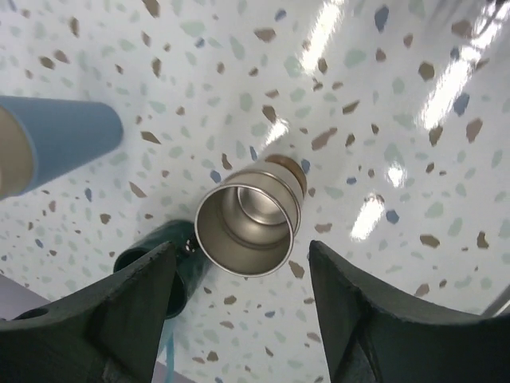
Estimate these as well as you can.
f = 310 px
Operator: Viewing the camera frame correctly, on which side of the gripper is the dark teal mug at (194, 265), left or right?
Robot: left
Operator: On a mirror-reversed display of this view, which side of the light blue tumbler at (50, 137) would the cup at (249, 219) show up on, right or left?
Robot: left
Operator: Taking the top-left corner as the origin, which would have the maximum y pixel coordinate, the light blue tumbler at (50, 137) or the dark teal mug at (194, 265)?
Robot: the dark teal mug
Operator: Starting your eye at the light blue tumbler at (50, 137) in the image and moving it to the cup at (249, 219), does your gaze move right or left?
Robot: right
